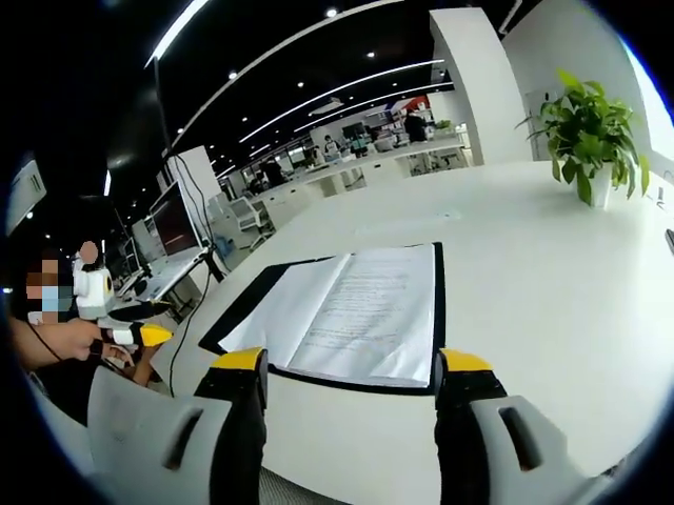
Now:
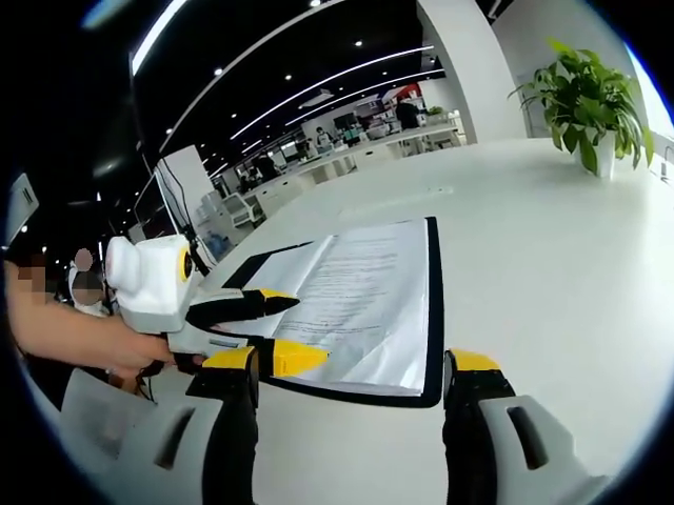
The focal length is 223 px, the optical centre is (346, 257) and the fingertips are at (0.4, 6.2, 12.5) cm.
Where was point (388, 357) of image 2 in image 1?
[404, 358]
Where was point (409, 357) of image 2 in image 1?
[419, 358]
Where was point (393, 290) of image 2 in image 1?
[406, 307]
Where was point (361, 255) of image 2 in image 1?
[377, 274]
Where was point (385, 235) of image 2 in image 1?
[398, 257]
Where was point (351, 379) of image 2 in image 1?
[376, 374]
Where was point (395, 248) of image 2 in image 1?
[407, 270]
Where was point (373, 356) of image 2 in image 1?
[392, 357]
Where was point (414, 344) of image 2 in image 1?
[423, 348]
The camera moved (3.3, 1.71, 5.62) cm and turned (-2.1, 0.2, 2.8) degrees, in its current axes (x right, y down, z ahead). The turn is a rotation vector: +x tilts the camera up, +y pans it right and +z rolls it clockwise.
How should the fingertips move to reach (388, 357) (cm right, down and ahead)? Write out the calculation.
Match in image 1: (404, 358)
Lens distortion: too large to triangulate
Depth by eye ~ 16.8 cm
Right of the camera ~ 3.5 cm
Down from the camera ~ 8.2 cm
Offset = (right, down, depth) - fingertips = (3.5, 8.2, 16.8) - (0.4, 6.2, 12.5) = (3.1, 2.0, 4.3) cm
Is that point where the fingertips would close? no
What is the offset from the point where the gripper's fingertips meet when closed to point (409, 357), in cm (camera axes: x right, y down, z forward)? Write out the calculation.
Match in image 1: (419, 358)
Lens distortion: too large to triangulate
Depth by eye ~ 16.5 cm
Right of the camera ~ 5.2 cm
Down from the camera ~ 8.2 cm
Offset = (right, down, depth) - fingertips = (5.2, 8.2, 16.5) - (0.4, 6.2, 12.5) = (4.8, 2.0, 4.0) cm
Is that point where the fingertips would close? no
